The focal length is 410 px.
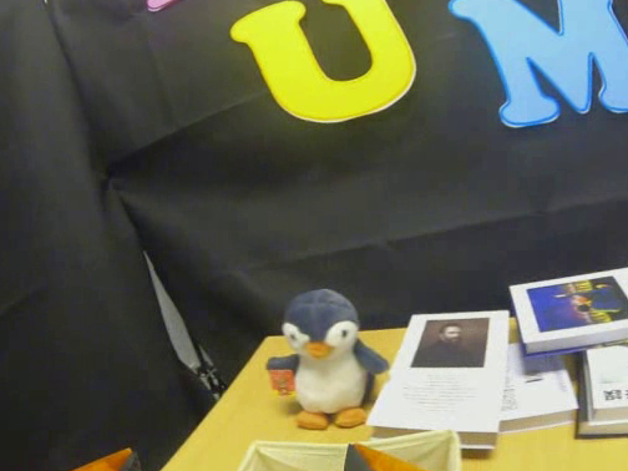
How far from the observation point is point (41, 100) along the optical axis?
74.1 cm

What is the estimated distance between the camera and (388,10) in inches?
26.17

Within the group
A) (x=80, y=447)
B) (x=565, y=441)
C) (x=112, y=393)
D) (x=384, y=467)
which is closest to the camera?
(x=384, y=467)

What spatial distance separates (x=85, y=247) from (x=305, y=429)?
65.0 centimetres

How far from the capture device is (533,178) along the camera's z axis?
0.70 m

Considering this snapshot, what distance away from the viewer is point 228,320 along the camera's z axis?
3.517 ft

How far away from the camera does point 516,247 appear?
756 millimetres

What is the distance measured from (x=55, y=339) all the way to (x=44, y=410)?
183mm

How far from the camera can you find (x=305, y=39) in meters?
0.74

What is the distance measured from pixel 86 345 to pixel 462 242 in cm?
85.1

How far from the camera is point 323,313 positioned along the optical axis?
51.9 centimetres

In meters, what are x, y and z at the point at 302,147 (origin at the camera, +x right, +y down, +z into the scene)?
(-0.019, -0.209, 0.832)

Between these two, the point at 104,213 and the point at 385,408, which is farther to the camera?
the point at 104,213

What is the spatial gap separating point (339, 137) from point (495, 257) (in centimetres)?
41.0

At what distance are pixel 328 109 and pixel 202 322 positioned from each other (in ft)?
2.46

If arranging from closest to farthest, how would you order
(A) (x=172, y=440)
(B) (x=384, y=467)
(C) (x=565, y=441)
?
(B) (x=384, y=467) → (C) (x=565, y=441) → (A) (x=172, y=440)

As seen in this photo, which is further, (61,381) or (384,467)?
(61,381)

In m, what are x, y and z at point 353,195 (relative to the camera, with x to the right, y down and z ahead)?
(0.082, -0.096, 0.837)

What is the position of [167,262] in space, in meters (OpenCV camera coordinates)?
(-0.390, 0.077, 1.044)

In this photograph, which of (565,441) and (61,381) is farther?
(61,381)

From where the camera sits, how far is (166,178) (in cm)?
95.7

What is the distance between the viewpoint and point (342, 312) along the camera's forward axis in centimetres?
52.6

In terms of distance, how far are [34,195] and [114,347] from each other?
45.1 cm
